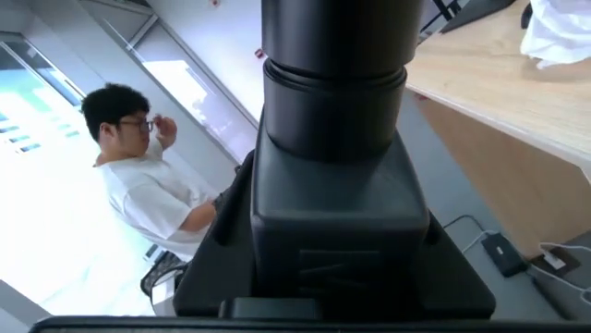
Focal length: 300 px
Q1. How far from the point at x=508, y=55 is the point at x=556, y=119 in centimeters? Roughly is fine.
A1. About 24 centimeters.

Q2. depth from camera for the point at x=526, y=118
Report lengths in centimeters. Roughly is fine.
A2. About 38 centimeters.

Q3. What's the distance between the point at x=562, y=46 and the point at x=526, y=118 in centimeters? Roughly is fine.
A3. About 11 centimeters.

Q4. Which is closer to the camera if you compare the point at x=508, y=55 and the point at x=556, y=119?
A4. The point at x=556, y=119.

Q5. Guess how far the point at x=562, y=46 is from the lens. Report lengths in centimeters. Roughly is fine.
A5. About 39 centimeters.

